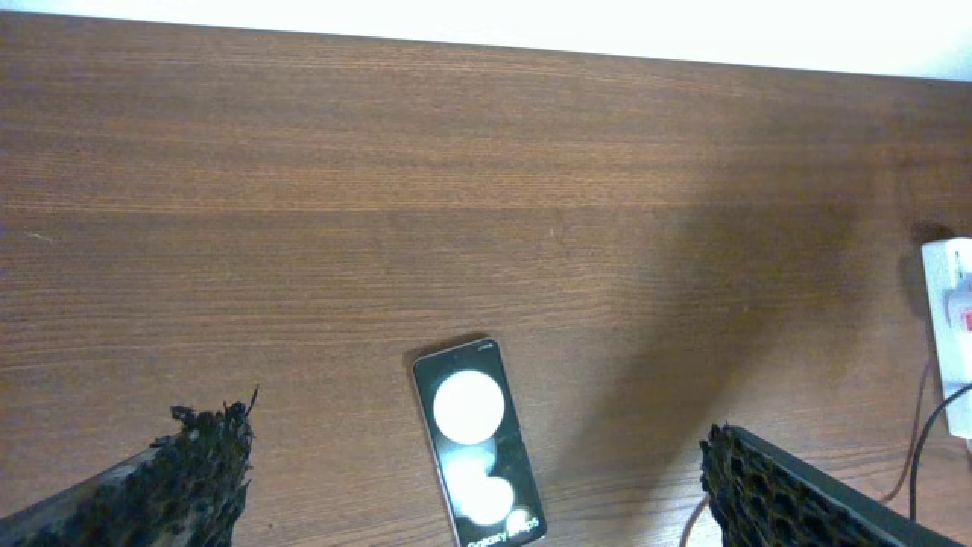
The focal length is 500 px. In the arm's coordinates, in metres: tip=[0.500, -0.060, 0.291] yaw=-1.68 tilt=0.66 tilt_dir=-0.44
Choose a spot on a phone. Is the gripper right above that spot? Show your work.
Phone: at (460, 374)
Going straight down, the gripper lands at: (391, 376)
Gap right in the image ~ 0.054 m
Gap up in the image ~ 0.002 m
Image right, in the arm's axes = (cos(yaw), sin(yaw)) = (cos(-1.68), sin(-1.68)) = (-0.109, -0.994)
Image up, in the arm's axes = (-sin(yaw), cos(yaw)) = (0.994, -0.109)
Move = gap right * image right + gap up * image up = 0.054 * (-0.109, -0.994) + 0.002 * (0.994, -0.109) = (-0.004, -0.054) m
New position = tip + move = (0.500, -0.060) + (-0.004, -0.054) = (0.496, -0.114) m
Distance to move = sqrt((-0.004)**2 + (-0.054)**2) = 0.054 m
Lined up (within 0.02 m)? 0.054 >= 0.02, so no
